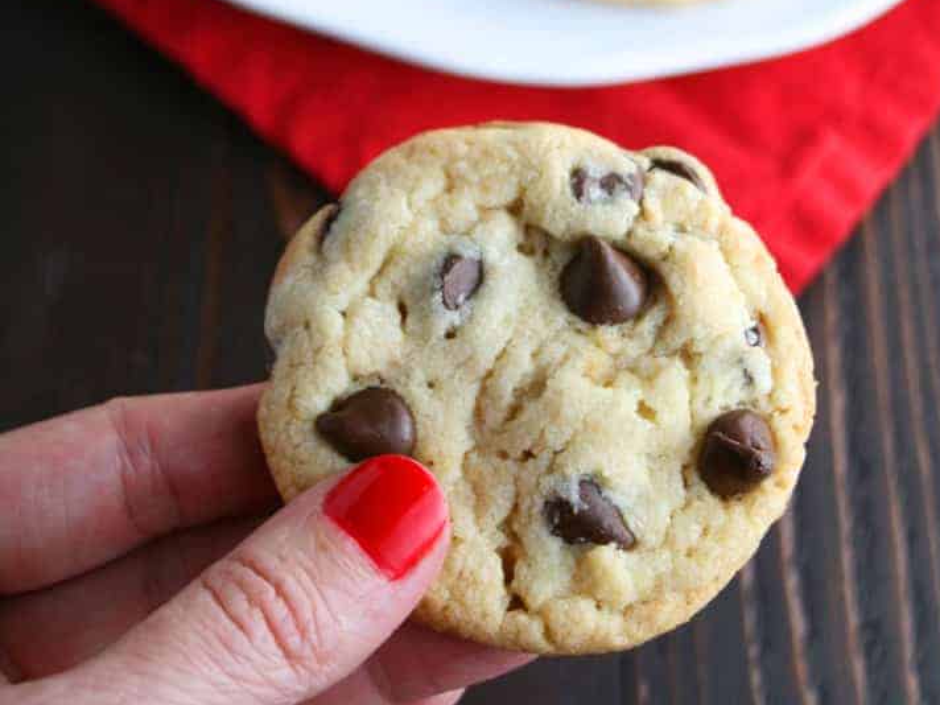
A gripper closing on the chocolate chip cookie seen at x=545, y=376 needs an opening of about 69 millimetres.
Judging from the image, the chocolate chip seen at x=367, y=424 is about 12 millimetres long.
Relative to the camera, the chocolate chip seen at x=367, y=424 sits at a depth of 294 millimetres.
